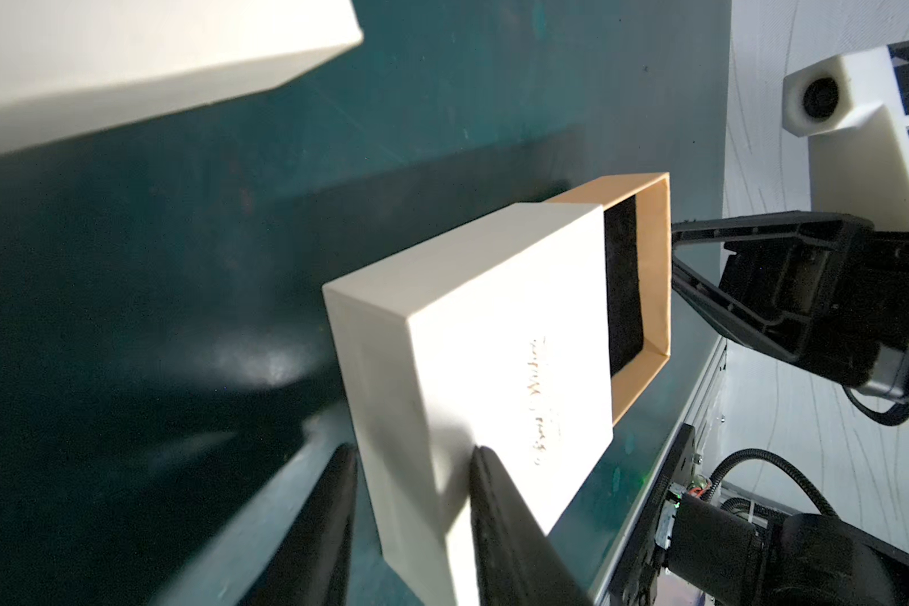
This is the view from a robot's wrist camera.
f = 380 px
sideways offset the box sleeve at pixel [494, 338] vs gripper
Right by 2.0 cm.

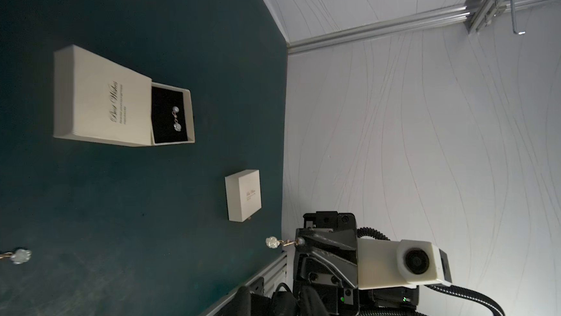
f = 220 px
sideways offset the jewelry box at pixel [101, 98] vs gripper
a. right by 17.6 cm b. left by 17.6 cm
b

